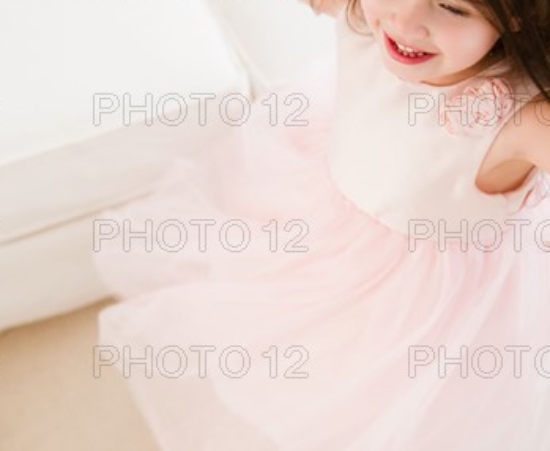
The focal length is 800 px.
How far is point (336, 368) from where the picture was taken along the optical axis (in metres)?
0.93

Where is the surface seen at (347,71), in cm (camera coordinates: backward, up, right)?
(-87, 17, 8)

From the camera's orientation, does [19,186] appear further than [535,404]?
Yes

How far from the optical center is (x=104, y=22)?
3.75 ft

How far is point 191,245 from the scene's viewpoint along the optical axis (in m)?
1.06

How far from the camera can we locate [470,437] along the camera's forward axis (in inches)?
36.3

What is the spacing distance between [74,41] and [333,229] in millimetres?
473

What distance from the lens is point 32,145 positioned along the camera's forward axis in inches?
42.0

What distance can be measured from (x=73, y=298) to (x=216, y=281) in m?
0.40

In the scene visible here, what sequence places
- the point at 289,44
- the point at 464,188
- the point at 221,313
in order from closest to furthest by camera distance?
the point at 464,188 < the point at 221,313 < the point at 289,44

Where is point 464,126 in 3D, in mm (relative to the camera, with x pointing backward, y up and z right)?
(-758, 92, 177)

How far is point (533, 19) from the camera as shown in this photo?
64 centimetres

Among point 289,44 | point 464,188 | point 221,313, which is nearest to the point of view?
point 464,188

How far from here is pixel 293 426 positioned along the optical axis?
93 cm

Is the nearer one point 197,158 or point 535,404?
point 535,404

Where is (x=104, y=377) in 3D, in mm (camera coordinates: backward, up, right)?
(-1334, -255, -286)

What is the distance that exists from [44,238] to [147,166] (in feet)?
0.65

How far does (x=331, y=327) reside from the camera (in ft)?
3.09

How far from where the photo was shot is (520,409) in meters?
0.91

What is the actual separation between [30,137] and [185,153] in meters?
0.22

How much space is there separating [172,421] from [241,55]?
54 cm

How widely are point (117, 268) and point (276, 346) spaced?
0.85ft

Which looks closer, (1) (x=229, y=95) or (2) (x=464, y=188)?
(2) (x=464, y=188)
